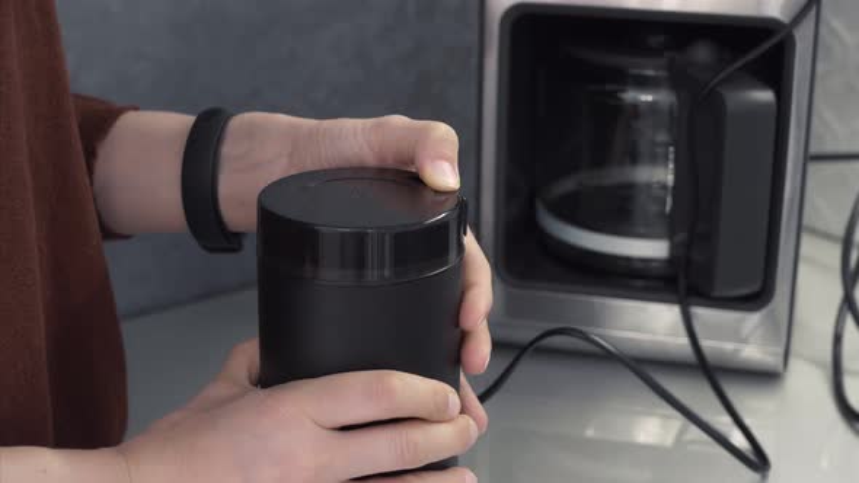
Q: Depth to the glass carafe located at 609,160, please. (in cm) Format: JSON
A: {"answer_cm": 114.6}
